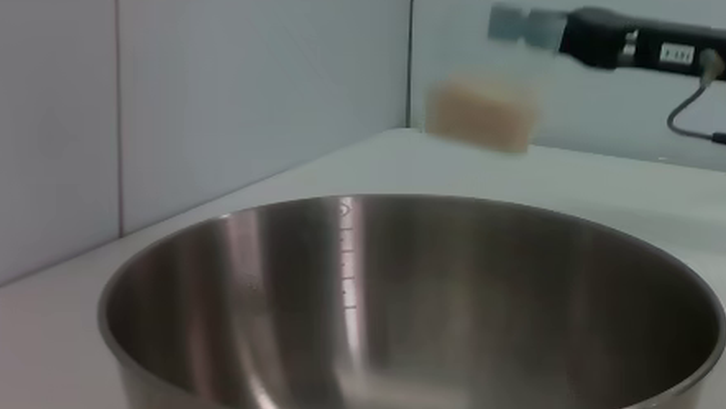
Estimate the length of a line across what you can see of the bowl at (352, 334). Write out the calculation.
Real size ~ 20.9 cm
Edge pixels: (102, 335), (725, 335)
Size in the image = 725 - 102 = 623 px
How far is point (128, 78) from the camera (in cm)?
64.7
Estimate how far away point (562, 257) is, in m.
0.459
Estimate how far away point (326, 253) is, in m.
0.465
